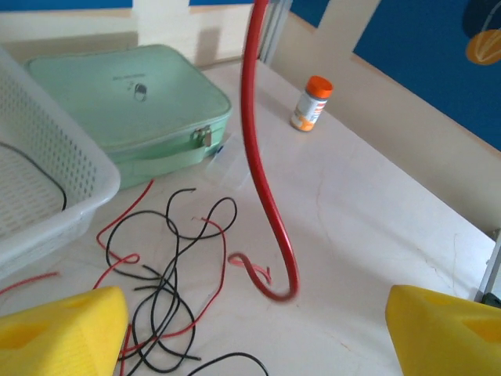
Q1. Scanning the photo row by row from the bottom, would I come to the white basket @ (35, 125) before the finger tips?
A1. no

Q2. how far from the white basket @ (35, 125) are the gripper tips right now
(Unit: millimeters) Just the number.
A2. 431

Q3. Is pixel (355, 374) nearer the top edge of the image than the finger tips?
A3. no

